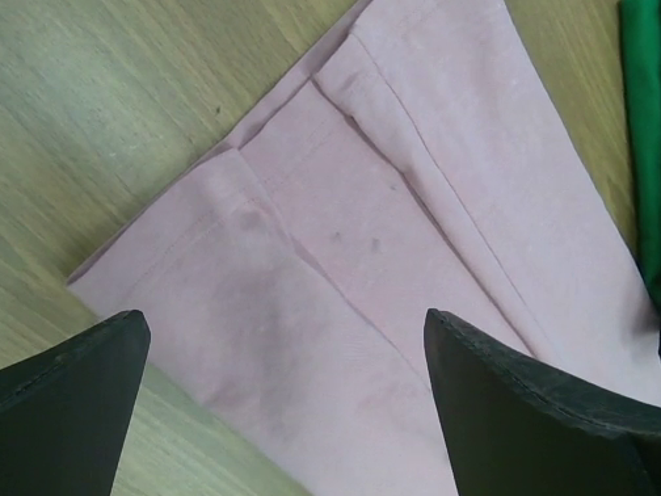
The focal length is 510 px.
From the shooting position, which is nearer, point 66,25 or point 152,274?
point 66,25

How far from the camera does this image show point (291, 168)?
250 millimetres

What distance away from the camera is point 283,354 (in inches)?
10.37

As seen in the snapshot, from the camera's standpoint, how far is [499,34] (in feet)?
0.966

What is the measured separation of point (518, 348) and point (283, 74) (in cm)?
23.0

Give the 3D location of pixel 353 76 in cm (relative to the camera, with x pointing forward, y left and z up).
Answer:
(25.7, -1.1, 8.4)

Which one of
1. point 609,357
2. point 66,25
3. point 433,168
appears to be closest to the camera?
point 66,25

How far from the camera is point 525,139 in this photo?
31.5cm

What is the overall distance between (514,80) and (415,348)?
166 millimetres

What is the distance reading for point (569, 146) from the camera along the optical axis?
333 millimetres

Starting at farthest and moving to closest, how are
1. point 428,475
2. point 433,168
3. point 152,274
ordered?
point 428,475
point 433,168
point 152,274

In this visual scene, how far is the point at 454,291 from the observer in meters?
0.309

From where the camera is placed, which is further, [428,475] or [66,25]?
[428,475]

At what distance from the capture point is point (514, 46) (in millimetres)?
301

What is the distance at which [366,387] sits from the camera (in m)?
0.290

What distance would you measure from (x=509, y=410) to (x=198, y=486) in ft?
0.692

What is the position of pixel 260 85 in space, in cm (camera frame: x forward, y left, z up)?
(23.8, 3.3, 7.5)

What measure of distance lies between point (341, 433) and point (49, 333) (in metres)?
0.162

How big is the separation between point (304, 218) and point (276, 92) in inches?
2.42

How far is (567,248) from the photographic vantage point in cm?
34.7

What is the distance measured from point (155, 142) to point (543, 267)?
25.2 centimetres

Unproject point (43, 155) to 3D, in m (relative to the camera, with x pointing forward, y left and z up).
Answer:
(0.201, 0.115, 0.037)

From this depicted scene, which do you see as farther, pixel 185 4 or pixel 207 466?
pixel 207 466
